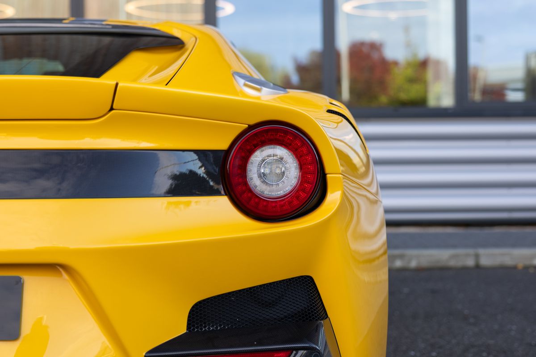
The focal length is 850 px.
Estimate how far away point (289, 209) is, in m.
1.471
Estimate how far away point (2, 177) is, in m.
1.379
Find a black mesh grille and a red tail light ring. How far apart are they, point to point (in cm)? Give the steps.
Black mesh grille: pixel (260, 306), depth ≈ 146.1 cm
Red tail light ring: pixel (273, 172), depth ≈ 148.2 cm
Offset across the image ≈ 23.2 cm
Depth offset = 148.2 − 146.1 = 2.1 cm
Distance = √(offset across the image² + depth offset²) = √(23.2² + 2.1²) = 23.3 cm
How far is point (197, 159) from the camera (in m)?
1.444
